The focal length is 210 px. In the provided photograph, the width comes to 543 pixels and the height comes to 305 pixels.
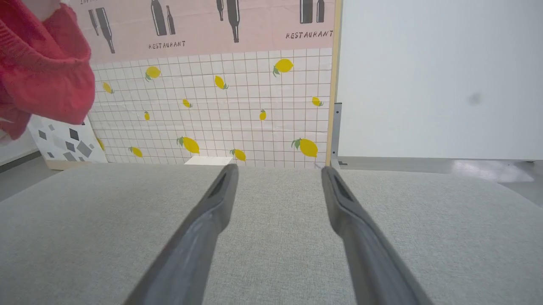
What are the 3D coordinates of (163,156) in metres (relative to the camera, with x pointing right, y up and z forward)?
(-0.578, -0.027, 1.106)

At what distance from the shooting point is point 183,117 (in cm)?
98.7

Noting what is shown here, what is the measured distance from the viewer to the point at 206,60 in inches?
33.93

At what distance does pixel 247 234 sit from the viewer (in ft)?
0.921

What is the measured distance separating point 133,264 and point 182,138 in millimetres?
860

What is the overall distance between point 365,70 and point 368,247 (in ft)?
3.312

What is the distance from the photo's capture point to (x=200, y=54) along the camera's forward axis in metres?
0.857

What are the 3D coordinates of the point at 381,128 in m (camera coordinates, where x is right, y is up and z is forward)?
(0.525, 0.110, 1.008)

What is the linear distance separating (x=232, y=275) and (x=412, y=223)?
0.247 meters

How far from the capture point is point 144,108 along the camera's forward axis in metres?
1.002

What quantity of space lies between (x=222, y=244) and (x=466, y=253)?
29.3cm

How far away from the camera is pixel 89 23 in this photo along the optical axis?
0.871 metres

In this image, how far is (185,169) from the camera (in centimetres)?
47.5

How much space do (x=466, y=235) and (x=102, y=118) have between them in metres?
1.418

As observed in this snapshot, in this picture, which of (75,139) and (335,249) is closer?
(335,249)

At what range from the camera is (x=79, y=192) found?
404 mm

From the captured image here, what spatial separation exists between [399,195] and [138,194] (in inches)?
18.13

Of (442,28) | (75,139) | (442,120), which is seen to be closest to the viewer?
(442,28)

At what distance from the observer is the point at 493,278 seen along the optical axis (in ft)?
0.685

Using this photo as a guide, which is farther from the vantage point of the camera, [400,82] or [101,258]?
[400,82]

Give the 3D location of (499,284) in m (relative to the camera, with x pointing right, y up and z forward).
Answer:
(0.233, -0.137, 0.202)

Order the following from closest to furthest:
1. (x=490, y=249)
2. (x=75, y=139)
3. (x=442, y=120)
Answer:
1. (x=490, y=249)
2. (x=442, y=120)
3. (x=75, y=139)
